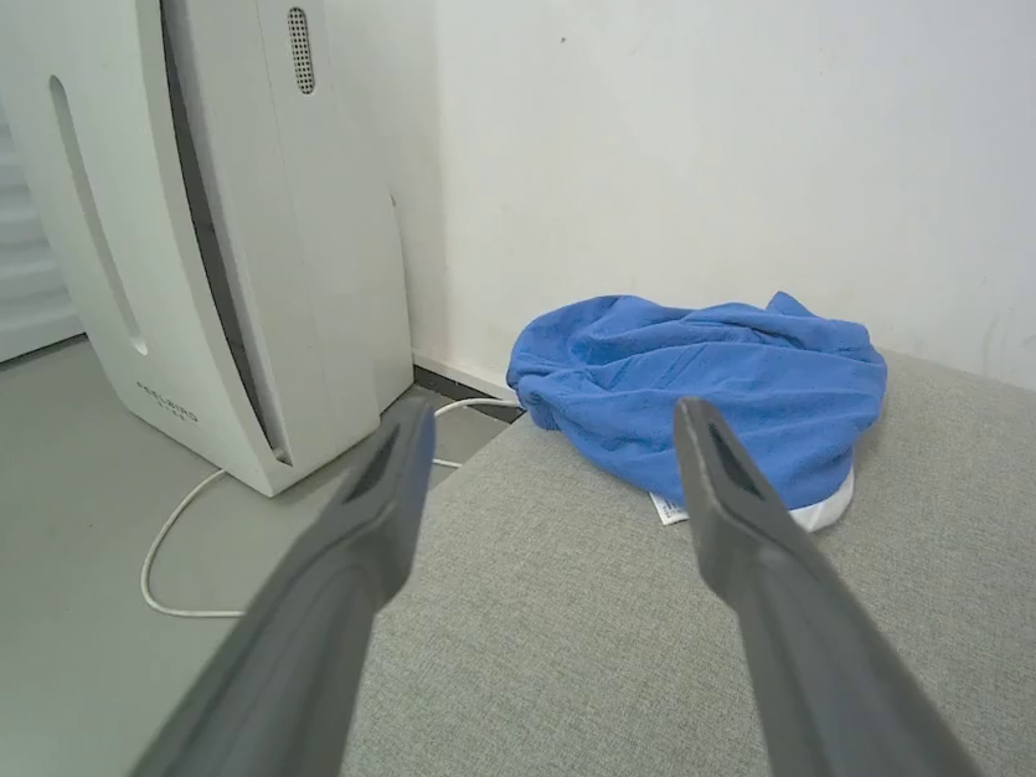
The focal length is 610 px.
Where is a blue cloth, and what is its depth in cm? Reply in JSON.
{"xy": [620, 354], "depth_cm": 45.1}
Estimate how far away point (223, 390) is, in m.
0.758
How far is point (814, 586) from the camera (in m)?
0.068
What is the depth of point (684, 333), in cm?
42.6
